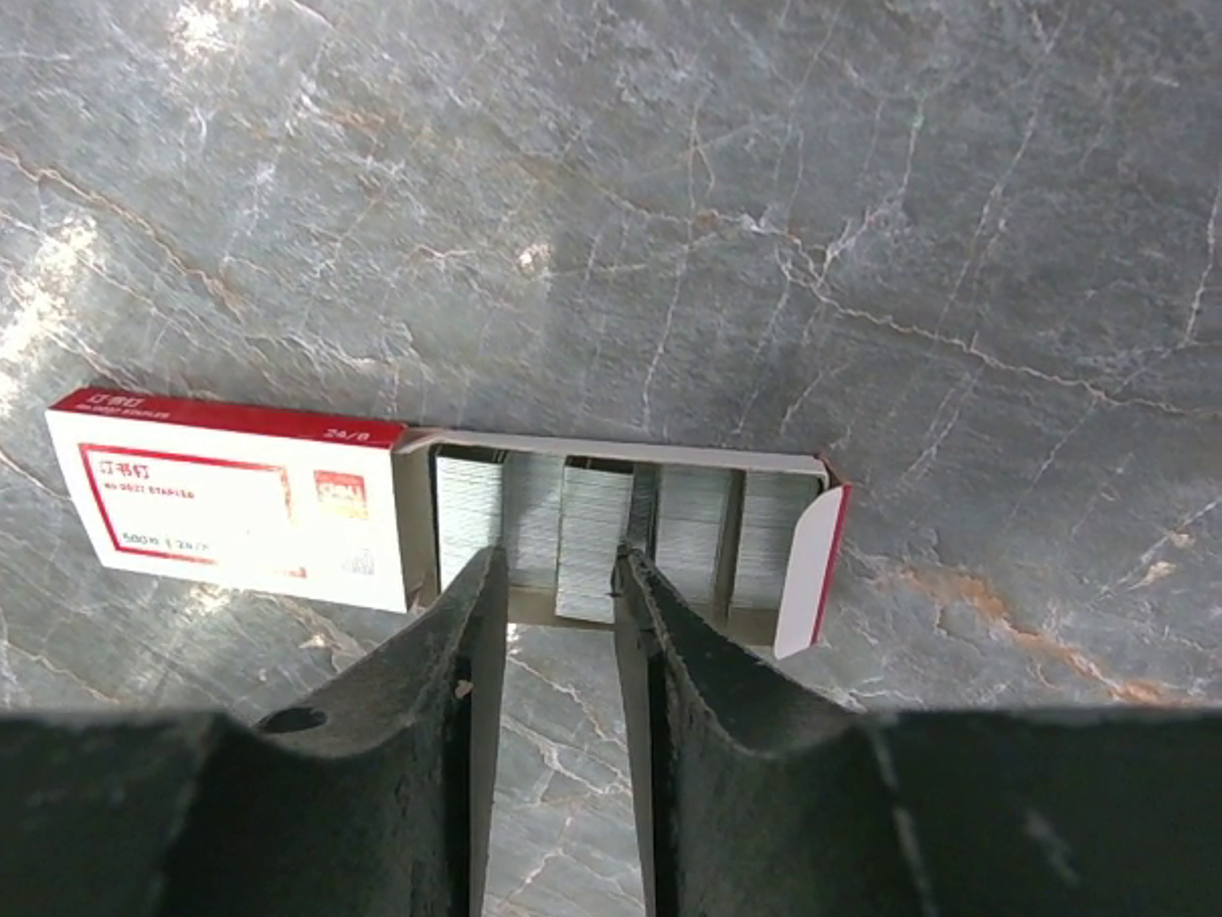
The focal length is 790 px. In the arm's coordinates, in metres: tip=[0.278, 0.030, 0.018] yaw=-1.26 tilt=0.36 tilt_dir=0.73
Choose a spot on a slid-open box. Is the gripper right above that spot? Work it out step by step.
Slid-open box: pixel (312, 505)
Going straight down, the gripper lands at: (562, 555)
Gap right in the image: about -0.047 m
Gap up in the image: about 0.011 m
Image right, in the arm's axes = (cos(yaw), sin(yaw)) = (cos(-1.26), sin(-1.26)) = (0.306, -0.952)
Image up, in the arm's axes = (-sin(yaw), cos(yaw)) = (0.952, 0.306)
Move = gap right * image right + gap up * image up = -0.047 * (0.306, -0.952) + 0.011 * (0.952, 0.306) = (-0.004, 0.048) m
New position = tip + move = (0.278, 0.030) + (-0.004, 0.048) = (0.274, 0.078) m
Distance to move = sqrt((-0.004)^2 + 0.048^2) = 0.048 m
Lined up (within 0.02 m)? 0.048 >= 0.02, so no
